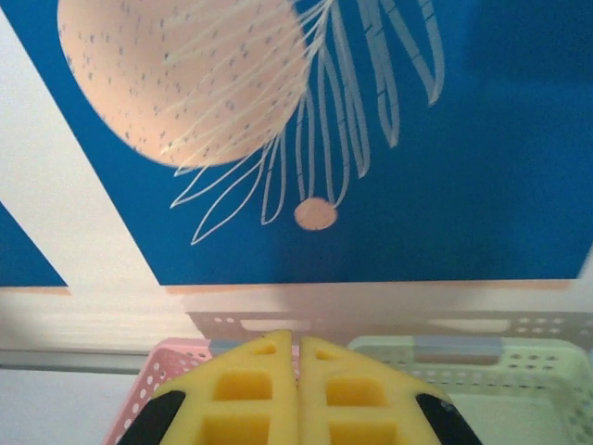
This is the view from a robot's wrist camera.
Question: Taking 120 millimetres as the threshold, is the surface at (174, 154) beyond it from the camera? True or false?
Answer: true

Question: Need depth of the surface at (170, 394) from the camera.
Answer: approximately 6.3 centimetres

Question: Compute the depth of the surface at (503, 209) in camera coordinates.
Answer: approximately 28.7 centimetres

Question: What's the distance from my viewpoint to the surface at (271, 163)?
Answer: approximately 29.0 centimetres

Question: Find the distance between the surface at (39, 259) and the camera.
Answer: approximately 40.8 centimetres

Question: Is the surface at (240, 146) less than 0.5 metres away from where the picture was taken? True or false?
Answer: true

